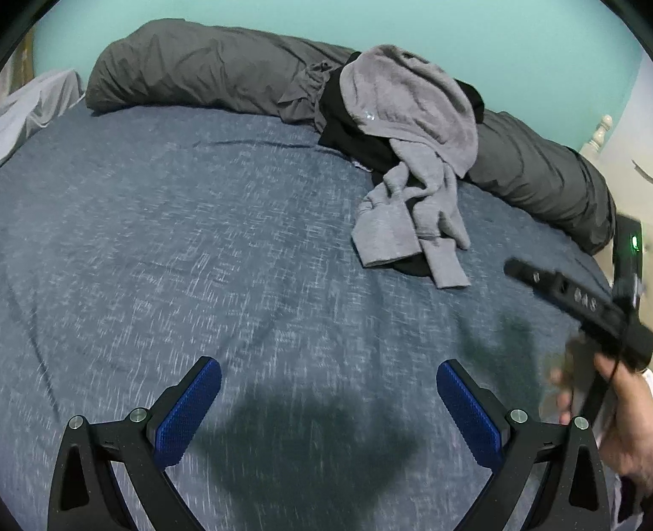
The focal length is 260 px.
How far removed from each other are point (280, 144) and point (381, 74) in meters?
0.258

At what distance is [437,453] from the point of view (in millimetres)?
176

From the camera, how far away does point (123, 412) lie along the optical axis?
5.16 inches

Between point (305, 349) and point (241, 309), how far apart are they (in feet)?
0.222

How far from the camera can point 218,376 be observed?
105 mm

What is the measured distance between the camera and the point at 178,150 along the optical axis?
13.74 inches

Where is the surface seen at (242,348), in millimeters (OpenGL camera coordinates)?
(-70, -68, -200)

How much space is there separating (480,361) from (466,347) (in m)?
0.026

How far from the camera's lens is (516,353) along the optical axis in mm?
277

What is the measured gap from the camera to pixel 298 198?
13.55 inches

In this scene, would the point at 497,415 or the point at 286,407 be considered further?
the point at 286,407

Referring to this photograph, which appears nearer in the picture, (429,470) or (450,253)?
(429,470)

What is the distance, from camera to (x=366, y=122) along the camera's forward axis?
1.415 feet

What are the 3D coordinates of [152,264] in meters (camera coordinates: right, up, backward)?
(-0.177, 0.004, -0.221)

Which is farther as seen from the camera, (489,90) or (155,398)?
(489,90)

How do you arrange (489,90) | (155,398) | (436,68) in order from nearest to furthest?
(155,398) → (436,68) → (489,90)

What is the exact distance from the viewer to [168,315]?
196 millimetres

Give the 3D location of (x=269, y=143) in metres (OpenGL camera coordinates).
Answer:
(-0.099, 0.214, -0.411)

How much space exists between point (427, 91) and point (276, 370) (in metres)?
0.545

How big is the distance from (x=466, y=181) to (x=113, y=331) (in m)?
0.716

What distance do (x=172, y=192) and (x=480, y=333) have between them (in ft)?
1.440

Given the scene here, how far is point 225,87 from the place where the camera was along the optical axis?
1.411 feet

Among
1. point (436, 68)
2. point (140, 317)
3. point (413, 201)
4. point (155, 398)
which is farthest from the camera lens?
point (436, 68)
